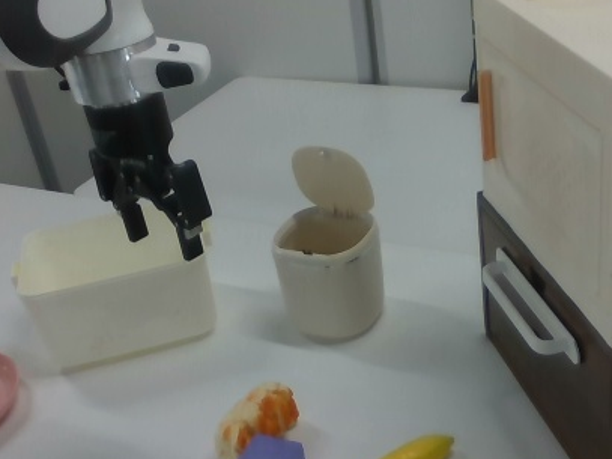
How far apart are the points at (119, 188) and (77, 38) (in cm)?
20.7
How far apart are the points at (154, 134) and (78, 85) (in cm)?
8.0
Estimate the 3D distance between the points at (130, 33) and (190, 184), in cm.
14.5
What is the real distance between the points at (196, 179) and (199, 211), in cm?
3.1
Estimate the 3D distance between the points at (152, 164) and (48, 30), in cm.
18.0
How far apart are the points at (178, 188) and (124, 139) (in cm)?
6.7
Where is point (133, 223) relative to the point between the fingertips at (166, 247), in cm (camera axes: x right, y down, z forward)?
-3.8, -2.6, 1.5
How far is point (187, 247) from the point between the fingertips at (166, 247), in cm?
5.3
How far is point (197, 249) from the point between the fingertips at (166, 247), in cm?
5.6
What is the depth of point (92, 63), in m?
0.80
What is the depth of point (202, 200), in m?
0.87
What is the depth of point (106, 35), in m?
0.79
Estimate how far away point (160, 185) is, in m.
0.88
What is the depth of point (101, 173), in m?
0.94
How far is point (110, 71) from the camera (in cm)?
80.7
